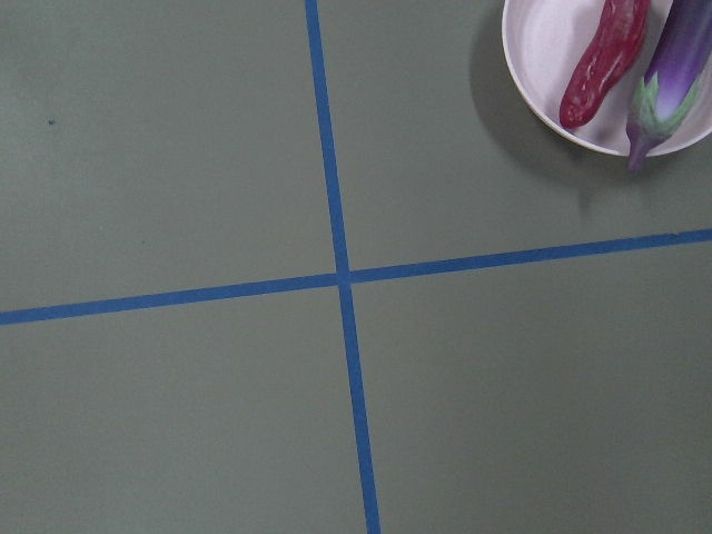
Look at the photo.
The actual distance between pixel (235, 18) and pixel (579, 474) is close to 17.9 in.
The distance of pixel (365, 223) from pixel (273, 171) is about 3.3 in.
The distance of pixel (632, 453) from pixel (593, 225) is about 7.1 in.
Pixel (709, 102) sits 16.3 in from the camera.
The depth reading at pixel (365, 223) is 16.1 in.
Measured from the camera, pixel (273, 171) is 16.2 in away.
